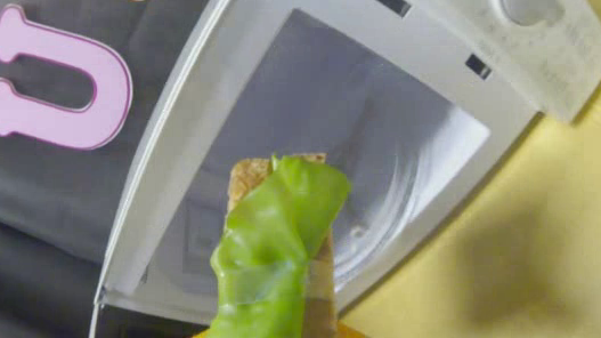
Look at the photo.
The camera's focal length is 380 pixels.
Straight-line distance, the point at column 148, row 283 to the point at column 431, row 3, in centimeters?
About 31.9 cm, straight-line.
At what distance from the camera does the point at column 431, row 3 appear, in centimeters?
I'd say 16.2 cm.
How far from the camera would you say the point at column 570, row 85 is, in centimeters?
Depth: 19.0 cm.
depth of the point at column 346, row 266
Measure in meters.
Looks like 0.339 m.
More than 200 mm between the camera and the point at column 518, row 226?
yes
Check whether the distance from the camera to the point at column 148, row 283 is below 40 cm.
yes
